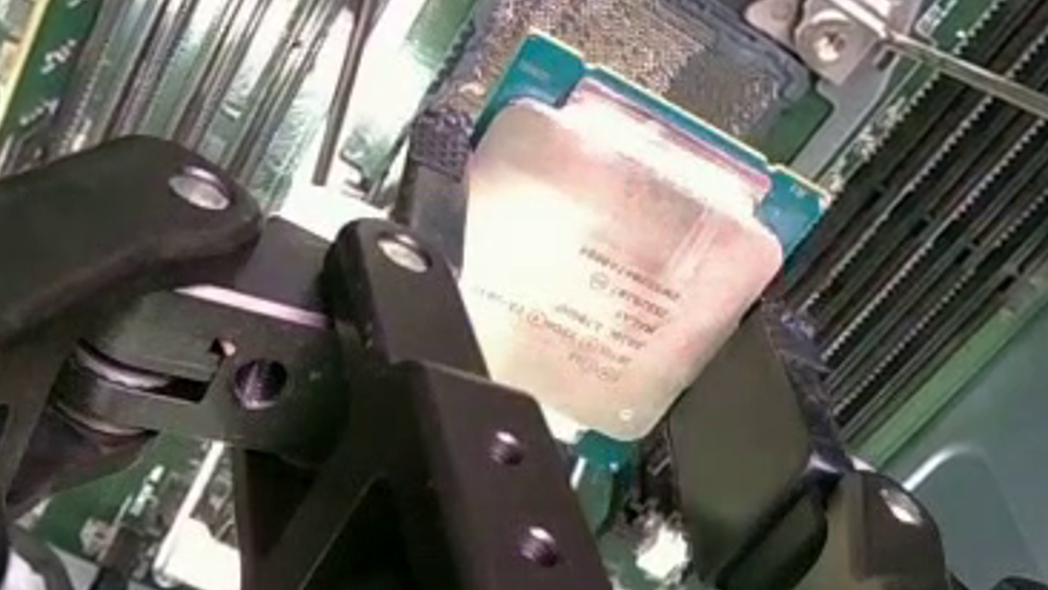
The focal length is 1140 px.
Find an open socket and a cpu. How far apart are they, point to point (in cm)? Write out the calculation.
Open socket: pixel (602, 27), depth ≈ 17.7 cm
Cpu: pixel (622, 273), depth ≈ 14.8 cm
Difference in the image plane ≈ 4.0 cm
Depth difference = 17.7 − 14.8 = 2.9 cm
Distance = √(difference in the image plane² + depth difference²) = √(4.0² + 2.9²) = 4.9 cm
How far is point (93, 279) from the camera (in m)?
0.09
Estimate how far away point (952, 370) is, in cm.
21.2
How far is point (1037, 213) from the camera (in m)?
0.19
